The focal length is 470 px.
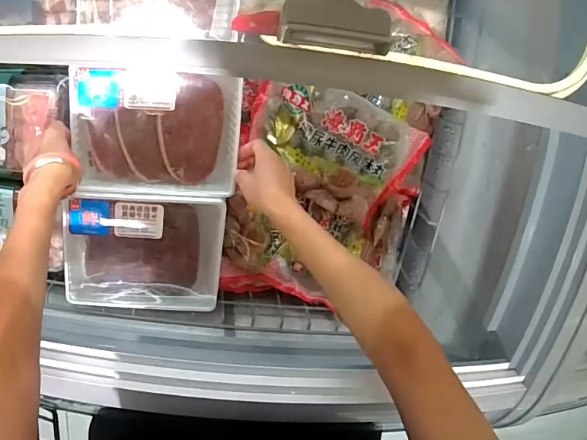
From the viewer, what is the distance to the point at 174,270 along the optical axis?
2.175ft

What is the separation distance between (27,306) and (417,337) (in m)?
0.337

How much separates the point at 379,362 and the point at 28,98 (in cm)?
54.0

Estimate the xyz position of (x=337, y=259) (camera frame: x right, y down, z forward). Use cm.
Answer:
(4.5, 3.9, 47.7)

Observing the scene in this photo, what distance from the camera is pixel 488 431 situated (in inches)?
11.84

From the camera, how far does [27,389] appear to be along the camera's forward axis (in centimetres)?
30.8

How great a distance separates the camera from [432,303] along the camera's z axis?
718 mm

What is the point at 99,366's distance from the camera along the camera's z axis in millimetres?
432

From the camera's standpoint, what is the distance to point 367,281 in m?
0.447

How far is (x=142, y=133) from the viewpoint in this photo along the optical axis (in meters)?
0.576

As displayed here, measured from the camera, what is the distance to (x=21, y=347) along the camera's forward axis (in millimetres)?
318

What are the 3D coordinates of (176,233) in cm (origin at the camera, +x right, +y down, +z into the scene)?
(-16.3, 2.0, 64.3)

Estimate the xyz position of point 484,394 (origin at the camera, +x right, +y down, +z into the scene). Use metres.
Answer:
(0.264, 0.225, 0.553)

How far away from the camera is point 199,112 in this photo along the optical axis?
0.596 meters

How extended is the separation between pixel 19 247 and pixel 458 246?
58.5cm
